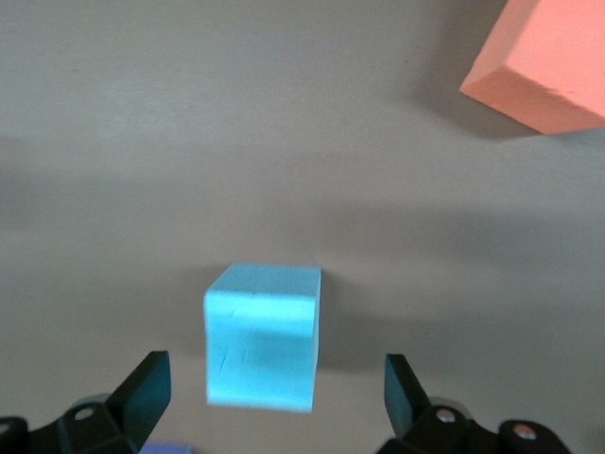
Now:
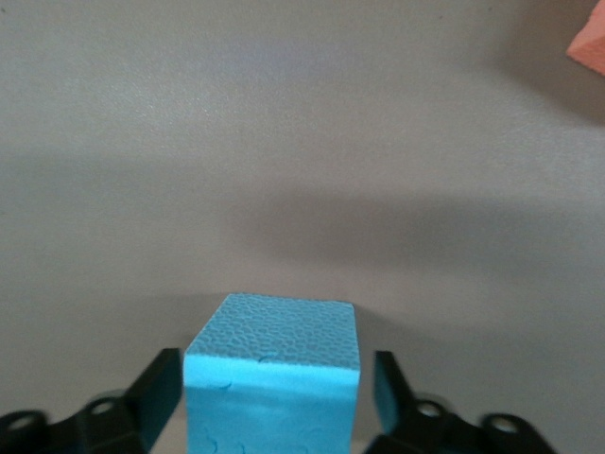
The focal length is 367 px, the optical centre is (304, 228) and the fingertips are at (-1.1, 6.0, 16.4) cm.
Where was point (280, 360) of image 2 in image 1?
[266, 293]
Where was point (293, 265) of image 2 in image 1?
[278, 241]
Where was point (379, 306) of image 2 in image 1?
[341, 270]
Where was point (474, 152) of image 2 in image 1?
[403, 162]
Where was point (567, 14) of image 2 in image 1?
[457, 65]
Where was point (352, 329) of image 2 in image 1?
[316, 280]
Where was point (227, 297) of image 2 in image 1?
[232, 264]
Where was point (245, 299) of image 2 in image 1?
[245, 264]
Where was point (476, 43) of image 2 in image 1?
[398, 83]
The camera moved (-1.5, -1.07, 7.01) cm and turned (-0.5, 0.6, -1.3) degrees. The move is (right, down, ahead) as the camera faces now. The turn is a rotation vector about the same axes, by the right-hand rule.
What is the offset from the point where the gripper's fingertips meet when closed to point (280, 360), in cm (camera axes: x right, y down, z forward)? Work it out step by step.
Match in image 1: (266, 293)
Lens distortion: small
Without the rotation = (266, 293) rotated by (0.5, -0.6, 1.3) degrees = (261, 289)
Parallax in y = 289 - 360 = -71 px
Pixels from centre = 289 - 228 = 61 px
Depth = (focal length * move down - pixels from centre * move ahead) / parallax = (367 * (-1.07) - 61 * 7.01) / (-71) = (-392.69 - 427.61) / (-71) = -820.3 / (-71) = 11.6 cm
Right of the camera = (x - centre x) * depth / focal length = (280 - 304) * 11.6 / 367 = -0.8 cm
Down from the camera = (y - centre y) * depth / focal length = (360 - 228) * 11.6 / 367 = 4.2 cm
Offset = (right, down, depth) - fingertips = (-0.8, 4.2, 11.6) - (-1.1, 6.0, 16.4) = (0.3, -1.8, -4.8) cm
Would closing now pinch that exact spot? no
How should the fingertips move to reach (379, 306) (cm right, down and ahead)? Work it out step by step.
Match in image 1: (341, 270)
Lens distortion: small
Without the rotation = (341, 270) rotated by (0.5, -0.6, 1.3) degrees = (336, 268)
Parallax in x = 336 - 379 = -43 px
Pixels from centre = 336 - 304 = 32 px
Depth = (focal length * move right - pixels from centre * move ahead) / parallax = (367 * (-1.5) - 32 * 7.01) / (-43) = (-550.5 - 224.32) / (-43) = -774.82 / (-43) = 18.0 cm
Right of the camera = (x - centre x) * depth / focal length = (379 - 304) * 18.0 / 367 = 3.7 cm
Down from the camera = (y - centre y) * depth / focal length = (306 - 228) * 18.0 / 367 = 3.8 cm
Offset = (right, down, depth) - fingertips = (3.7, 3.8, 18.0) - (-1.1, 6.0, 16.4) = (4.8, -2.2, 1.6) cm
Would closing now pinch that exact spot? no
